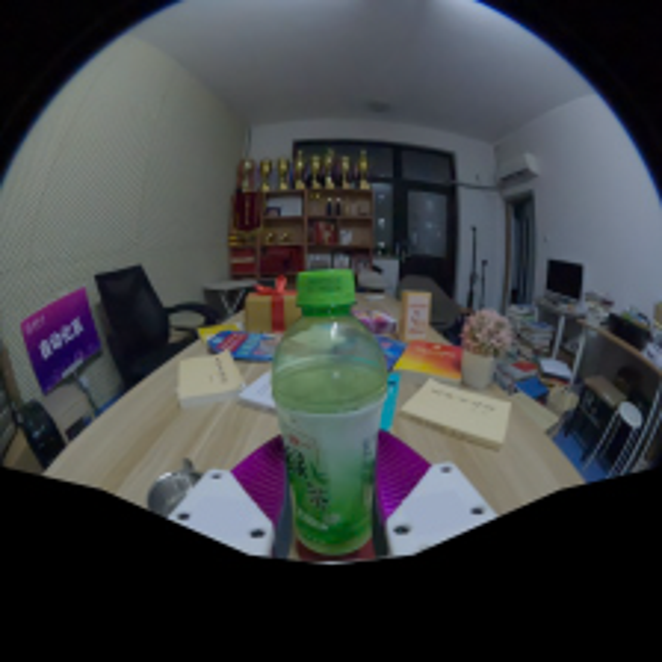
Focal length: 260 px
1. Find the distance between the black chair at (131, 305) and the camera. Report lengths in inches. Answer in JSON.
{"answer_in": 42.8}
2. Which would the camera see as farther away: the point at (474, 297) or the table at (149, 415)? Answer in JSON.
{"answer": "point at (474, 297)"}
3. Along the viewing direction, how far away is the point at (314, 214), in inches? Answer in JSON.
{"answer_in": 104.1}
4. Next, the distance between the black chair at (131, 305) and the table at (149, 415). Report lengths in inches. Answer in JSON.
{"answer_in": 45.5}
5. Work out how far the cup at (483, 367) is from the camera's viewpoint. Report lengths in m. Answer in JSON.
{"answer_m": 0.422}
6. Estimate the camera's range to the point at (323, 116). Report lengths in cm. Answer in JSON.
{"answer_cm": 228.7}
